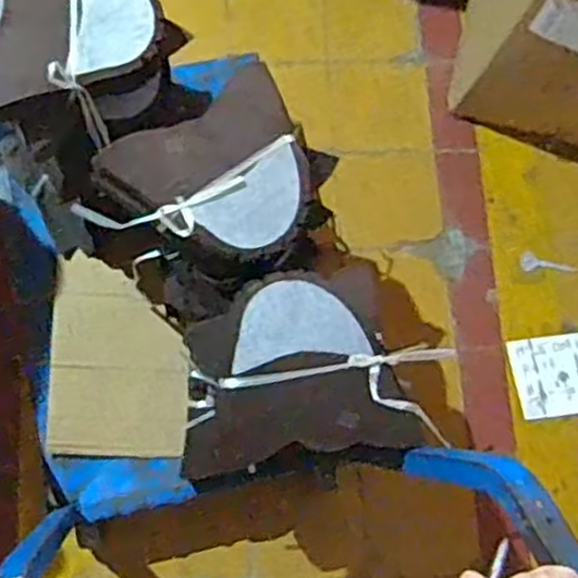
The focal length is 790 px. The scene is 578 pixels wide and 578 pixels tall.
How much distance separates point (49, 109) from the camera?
96.1 cm

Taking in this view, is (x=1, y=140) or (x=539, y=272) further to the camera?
(x=539, y=272)

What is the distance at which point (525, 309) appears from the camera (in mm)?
1517

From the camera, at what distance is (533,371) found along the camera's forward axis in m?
1.467

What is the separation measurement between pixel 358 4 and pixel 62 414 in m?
0.957

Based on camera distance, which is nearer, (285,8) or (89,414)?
(89,414)

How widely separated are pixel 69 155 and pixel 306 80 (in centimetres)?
70.5

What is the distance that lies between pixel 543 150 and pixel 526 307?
0.946 ft

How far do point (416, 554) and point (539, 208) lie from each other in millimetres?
672

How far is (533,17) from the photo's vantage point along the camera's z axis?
1282 millimetres

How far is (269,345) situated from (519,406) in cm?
69.6

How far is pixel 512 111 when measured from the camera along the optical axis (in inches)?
58.11

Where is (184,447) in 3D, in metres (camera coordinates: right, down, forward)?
(-0.160, 0.242, 1.188)

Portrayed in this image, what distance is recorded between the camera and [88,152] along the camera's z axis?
989 millimetres

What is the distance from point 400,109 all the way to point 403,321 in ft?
1.419

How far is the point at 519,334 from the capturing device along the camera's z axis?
1519 millimetres

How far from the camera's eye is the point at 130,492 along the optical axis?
117.2 centimetres

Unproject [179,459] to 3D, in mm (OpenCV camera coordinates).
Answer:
(-168, 261, 1187)

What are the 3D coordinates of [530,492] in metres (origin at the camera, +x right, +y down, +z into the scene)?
(0.206, 0.176, 0.700)

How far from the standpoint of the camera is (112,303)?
1.217m

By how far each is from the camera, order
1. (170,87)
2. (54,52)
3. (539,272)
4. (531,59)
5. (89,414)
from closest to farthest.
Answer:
(54,52)
(170,87)
(89,414)
(531,59)
(539,272)

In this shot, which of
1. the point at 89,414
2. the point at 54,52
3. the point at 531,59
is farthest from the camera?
the point at 531,59

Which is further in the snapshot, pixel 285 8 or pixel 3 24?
pixel 285 8
